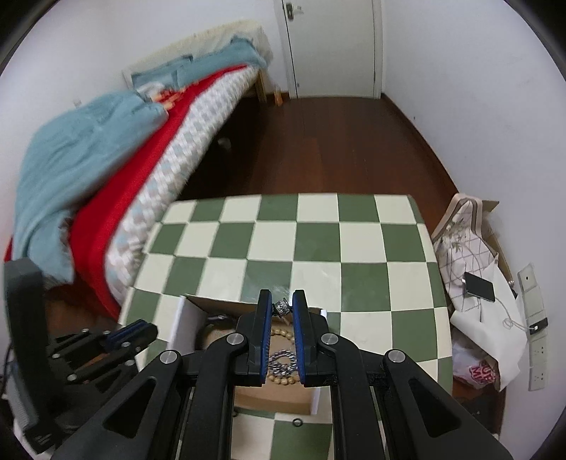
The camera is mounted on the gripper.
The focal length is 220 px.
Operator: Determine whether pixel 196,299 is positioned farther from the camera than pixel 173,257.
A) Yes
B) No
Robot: B) No
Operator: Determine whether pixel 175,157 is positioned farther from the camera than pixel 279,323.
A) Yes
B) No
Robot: A) Yes
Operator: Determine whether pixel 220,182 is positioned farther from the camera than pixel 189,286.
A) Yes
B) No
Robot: A) Yes
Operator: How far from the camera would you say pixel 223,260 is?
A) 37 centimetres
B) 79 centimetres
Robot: A) 37 centimetres
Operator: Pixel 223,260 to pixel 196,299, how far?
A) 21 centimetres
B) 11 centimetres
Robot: B) 11 centimetres
